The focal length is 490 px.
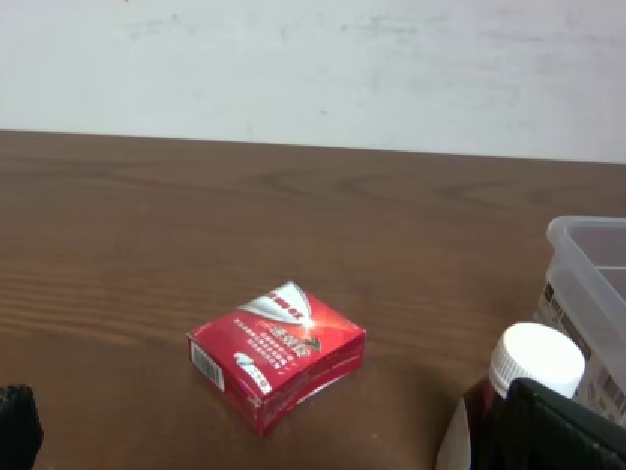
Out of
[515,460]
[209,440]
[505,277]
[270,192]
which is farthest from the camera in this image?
[270,192]

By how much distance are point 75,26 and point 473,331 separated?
0.546m

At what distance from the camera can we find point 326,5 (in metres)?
0.548

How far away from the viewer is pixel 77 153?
22.26 inches

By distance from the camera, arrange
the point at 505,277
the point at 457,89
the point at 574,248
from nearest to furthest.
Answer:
the point at 574,248 < the point at 505,277 < the point at 457,89

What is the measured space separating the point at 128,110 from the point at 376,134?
1.052 feet

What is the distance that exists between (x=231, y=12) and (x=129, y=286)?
0.350 metres

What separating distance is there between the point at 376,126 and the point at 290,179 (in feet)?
0.491

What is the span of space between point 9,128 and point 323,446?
1.990 ft

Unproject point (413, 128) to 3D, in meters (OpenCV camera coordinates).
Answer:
(0.123, -0.133, 0.627)

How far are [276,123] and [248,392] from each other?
0.428 metres

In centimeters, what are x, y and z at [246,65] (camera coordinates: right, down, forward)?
(-8.1, -20.5, 58.2)

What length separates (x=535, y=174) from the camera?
602mm

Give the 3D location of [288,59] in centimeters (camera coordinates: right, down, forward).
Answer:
(-3.0, -20.9, 58.0)

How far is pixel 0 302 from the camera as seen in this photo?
0.340m

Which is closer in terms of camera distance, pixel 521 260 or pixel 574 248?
pixel 574 248

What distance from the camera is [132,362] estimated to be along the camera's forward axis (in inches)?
12.11

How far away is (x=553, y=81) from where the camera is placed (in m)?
0.596

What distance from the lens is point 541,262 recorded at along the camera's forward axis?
17.58 inches

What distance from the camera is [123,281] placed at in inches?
14.69

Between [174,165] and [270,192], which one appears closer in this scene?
[270,192]

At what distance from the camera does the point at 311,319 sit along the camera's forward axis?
1.001ft

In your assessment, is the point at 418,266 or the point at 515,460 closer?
the point at 515,460
